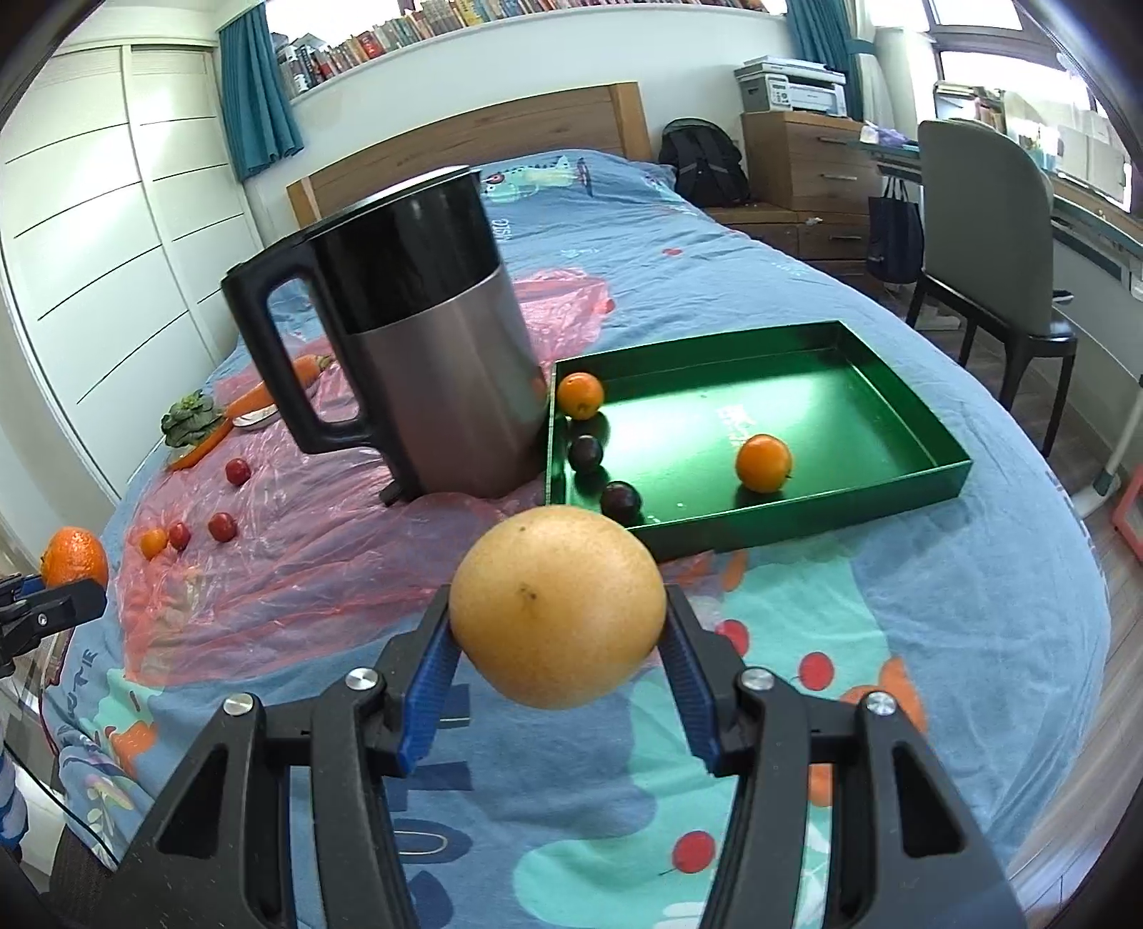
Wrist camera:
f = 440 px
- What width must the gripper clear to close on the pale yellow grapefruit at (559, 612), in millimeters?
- Around 48 mm, I'd say.
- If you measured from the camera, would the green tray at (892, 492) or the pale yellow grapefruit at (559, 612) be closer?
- The pale yellow grapefruit.
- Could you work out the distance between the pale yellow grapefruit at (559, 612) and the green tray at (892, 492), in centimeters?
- Around 24.6 cm, point to point.
